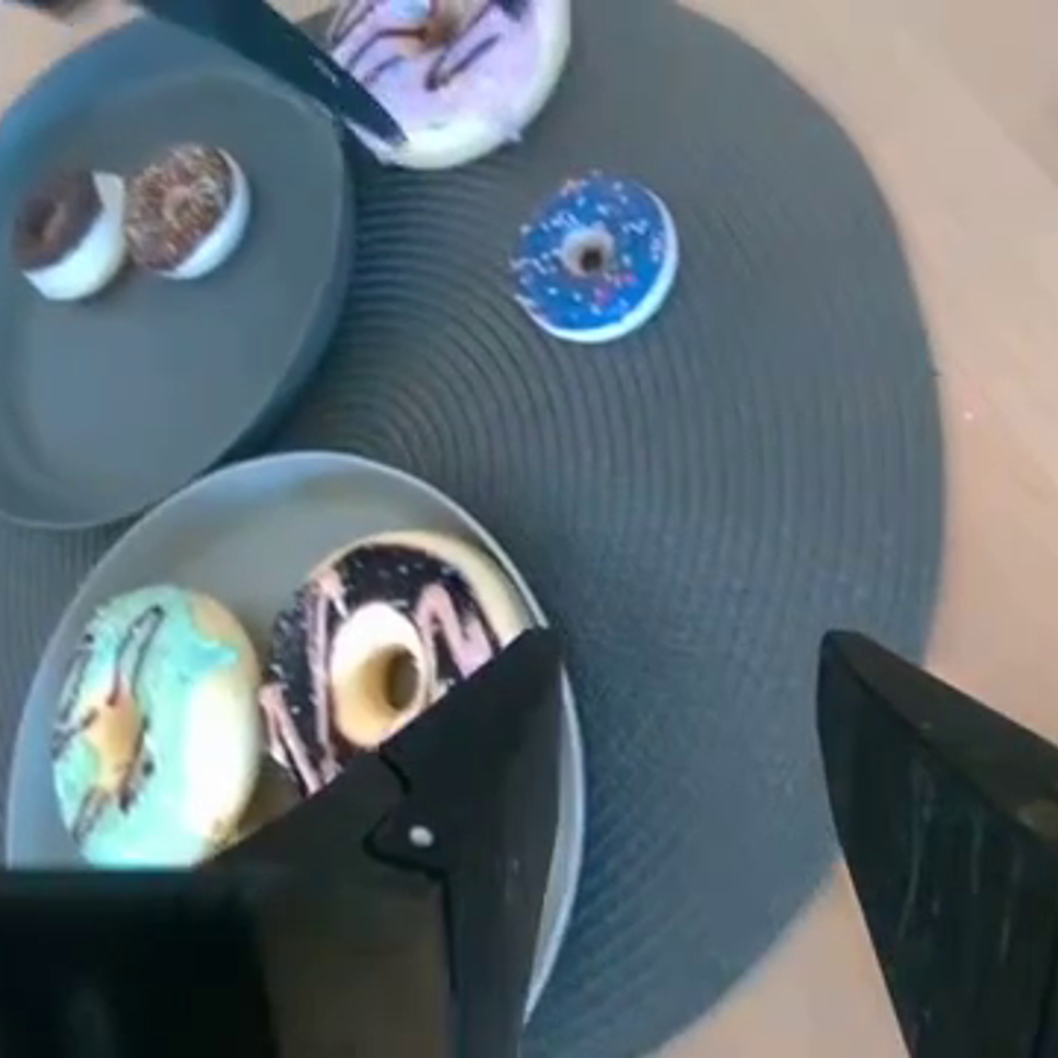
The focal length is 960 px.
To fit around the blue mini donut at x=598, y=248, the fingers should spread 5cm.
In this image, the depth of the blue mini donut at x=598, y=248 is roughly 28cm.
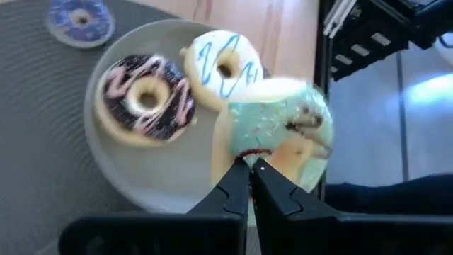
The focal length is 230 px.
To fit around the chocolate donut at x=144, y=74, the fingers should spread 8cm.
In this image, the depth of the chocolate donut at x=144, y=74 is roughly 19cm.
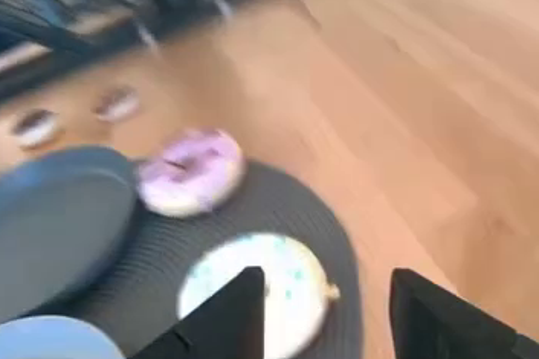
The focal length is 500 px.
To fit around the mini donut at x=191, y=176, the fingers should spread 8cm.
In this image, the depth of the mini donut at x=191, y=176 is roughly 35cm.
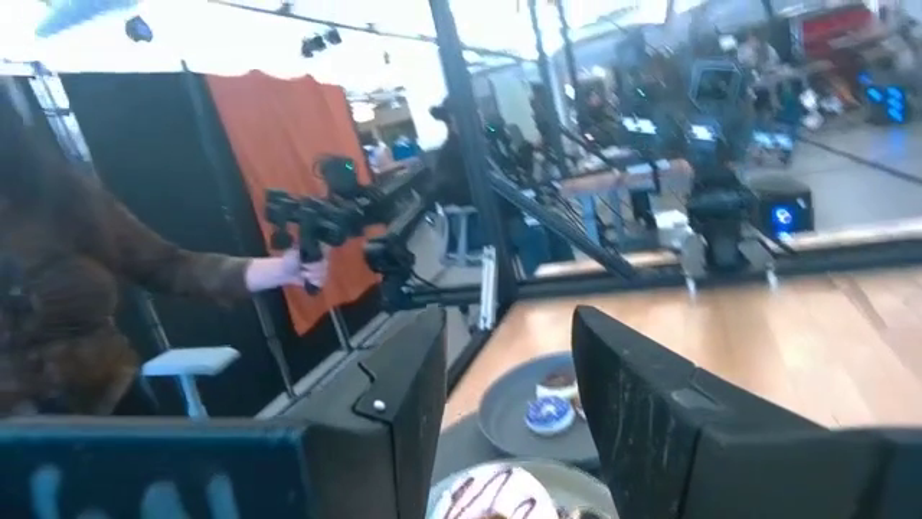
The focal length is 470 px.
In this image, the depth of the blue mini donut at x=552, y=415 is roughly 47cm.
